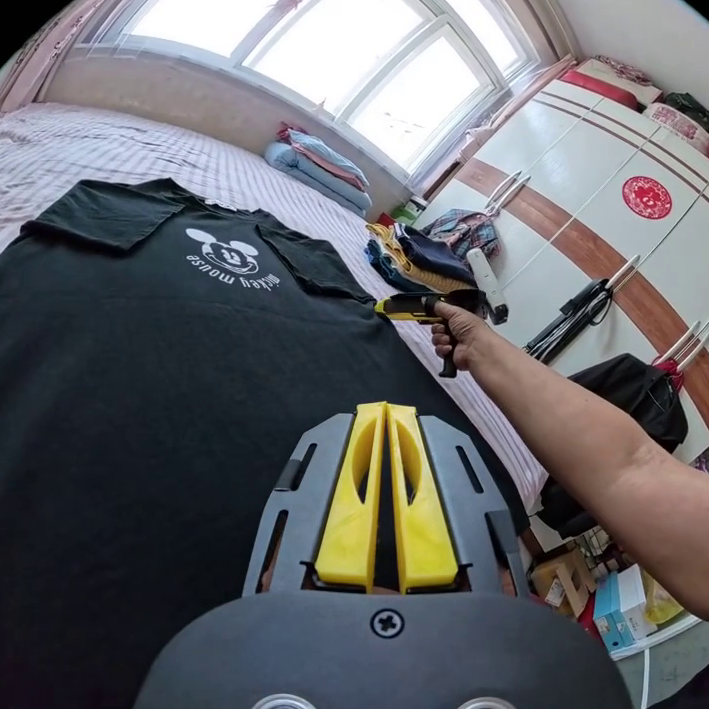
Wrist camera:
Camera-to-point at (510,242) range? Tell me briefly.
137.9cm, roughly.
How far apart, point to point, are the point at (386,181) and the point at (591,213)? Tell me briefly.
Approximately 133.2cm.
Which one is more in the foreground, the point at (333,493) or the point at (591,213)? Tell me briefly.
The point at (333,493), by the look of it.
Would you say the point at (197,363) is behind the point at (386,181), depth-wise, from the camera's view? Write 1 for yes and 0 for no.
0
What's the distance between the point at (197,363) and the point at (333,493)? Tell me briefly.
Around 16.5cm.
